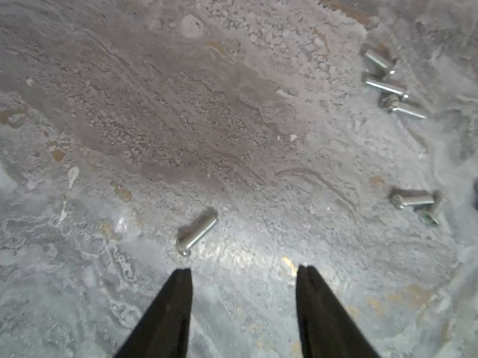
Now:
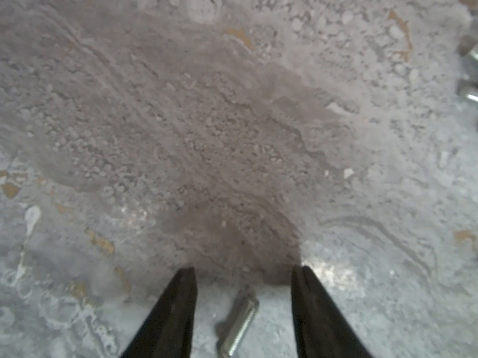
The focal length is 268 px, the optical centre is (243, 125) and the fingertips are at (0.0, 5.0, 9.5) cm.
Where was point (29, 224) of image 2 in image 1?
[70, 180]
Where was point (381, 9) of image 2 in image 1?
[307, 27]
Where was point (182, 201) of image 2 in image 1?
[179, 160]
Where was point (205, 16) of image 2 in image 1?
[192, 33]
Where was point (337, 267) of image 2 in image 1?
[289, 205]
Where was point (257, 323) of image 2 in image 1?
[234, 249]
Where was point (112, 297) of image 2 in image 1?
[130, 233]
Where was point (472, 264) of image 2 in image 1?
[383, 201]
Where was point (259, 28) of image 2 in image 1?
[229, 41]
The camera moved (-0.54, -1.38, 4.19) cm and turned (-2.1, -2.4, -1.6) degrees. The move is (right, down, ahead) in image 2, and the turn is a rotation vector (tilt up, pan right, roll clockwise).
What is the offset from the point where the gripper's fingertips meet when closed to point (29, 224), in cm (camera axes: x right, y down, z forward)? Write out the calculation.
Match in image 1: (70, 180)
Lens distortion: small
Without the rotation = (70, 180) rotated by (2.1, 2.4, 1.6) degrees = (85, 164)
Parallax in y = 164 - 224 = -60 px
Pixels from centre = 164 - 125 = 39 px
Depth = (focal length · move down - pixels from centre · move ahead) / parallax = (268 · (-1.38) - 39 · 4.19) / (-60) = (-369.84 - 163.41) / (-60) = -533.25 / (-60) = 8.9 cm
Right of the camera ≈ -7.1 cm
Down from the camera ≈ 3.1 cm
From the fingertips = (right, down, depth) - fingertips = (-7.1, 3.1, 8.9) - (0.0, 5.0, 9.5) = (-7.1, -1.9, -0.6) cm
Would closing now pinch that exact spot? no
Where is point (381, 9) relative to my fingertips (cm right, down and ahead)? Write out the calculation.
Match in image 1: (307, 27)
Lens distortion: small
Without the rotation = (307, 27) rotated by (2.1, 2.4, 1.6) degrees = (323, 17)
Parallax in x = 323 - 381 = -58 px
Pixels from centre = 323 - 243 = 80 px
Depth = (focal length · move right - pixels from centre · move ahead) / parallax = (268 · (-0.54) - 80 · 4.19) / (-58) = (-144.72 - 335.2) / (-58) = -479.92 / (-58) = 8.3 cm
Right of the camera ≈ 4.3 cm
Down from the camera ≈ -3.4 cm
From the fingertips = (right, down, depth) - fingertips = (4.3, -3.4, 8.3) - (0.0, 5.0, 9.5) = (4.3, -8.4, -1.2) cm
Would closing now pinch that exact spot? no
